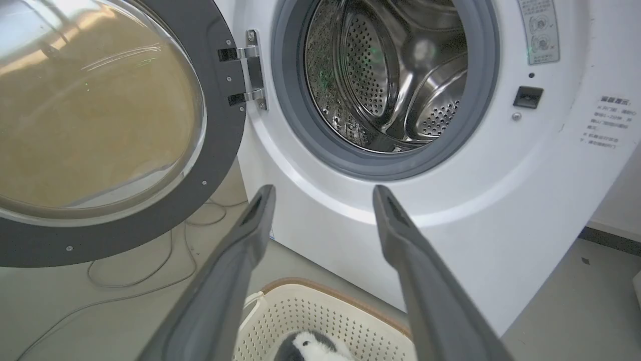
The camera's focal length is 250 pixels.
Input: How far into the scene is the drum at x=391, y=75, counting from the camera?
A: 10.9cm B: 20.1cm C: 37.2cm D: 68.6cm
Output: D
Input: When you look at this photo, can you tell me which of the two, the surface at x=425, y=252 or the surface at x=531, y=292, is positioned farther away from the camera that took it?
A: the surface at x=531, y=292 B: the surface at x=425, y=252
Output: A
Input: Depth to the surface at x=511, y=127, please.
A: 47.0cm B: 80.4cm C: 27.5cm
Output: C
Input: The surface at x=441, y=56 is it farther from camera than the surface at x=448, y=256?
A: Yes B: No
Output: A
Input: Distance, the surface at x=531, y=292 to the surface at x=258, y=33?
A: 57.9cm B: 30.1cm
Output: A
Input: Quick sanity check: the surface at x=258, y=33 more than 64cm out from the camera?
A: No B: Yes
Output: A
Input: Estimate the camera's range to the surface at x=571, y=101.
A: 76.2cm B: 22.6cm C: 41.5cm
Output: B
